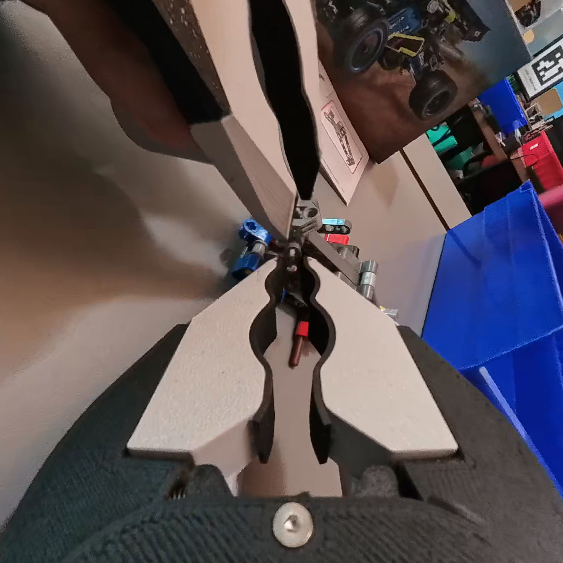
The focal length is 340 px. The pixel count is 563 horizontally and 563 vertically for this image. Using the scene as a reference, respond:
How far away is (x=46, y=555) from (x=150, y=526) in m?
0.016

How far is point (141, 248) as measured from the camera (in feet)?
0.461

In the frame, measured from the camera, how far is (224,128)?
0.313 ft

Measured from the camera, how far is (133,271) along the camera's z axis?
0.135 metres

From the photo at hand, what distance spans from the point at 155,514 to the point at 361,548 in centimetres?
3.1

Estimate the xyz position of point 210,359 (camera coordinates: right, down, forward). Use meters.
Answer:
(-0.017, 0.020, 0.083)

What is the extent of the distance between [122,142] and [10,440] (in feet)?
0.396

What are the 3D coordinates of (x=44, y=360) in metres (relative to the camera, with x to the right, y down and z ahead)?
(-0.072, 0.025, 0.105)

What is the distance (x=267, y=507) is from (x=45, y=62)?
17.9 cm

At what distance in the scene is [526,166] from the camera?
4.589ft

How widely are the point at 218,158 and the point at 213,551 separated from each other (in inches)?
3.86

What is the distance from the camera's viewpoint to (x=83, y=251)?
0.410 feet

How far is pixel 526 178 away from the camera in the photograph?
137.7 centimetres

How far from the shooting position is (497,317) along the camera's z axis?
23.0 centimetres

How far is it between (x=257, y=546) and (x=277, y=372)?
119mm

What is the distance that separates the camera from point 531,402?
37.0 cm

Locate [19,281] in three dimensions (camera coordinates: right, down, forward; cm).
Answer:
(-8.2, 0.0, 10.9)

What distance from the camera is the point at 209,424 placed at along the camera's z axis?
6.7 cm
